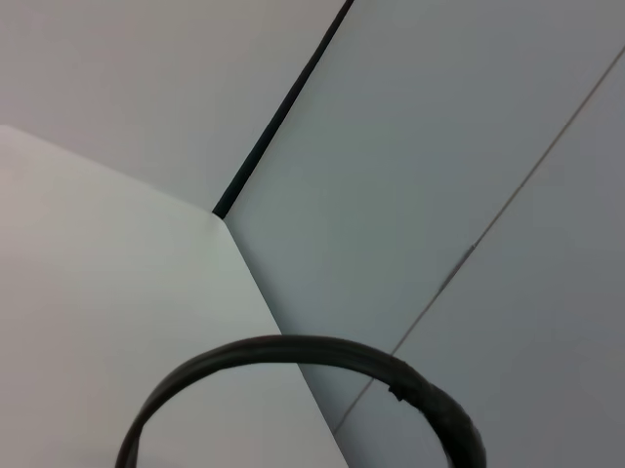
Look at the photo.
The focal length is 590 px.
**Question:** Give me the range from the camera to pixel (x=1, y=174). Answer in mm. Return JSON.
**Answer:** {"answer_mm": 557}

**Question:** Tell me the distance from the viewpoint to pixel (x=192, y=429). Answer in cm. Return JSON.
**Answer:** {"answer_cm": 41.1}

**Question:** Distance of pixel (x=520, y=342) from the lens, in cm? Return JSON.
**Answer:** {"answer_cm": 41.9}

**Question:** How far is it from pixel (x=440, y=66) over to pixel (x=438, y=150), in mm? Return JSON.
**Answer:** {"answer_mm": 91}

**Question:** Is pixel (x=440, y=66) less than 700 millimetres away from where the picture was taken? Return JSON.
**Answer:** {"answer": true}

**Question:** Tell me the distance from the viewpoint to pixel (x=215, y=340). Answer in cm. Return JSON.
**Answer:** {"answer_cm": 52.9}

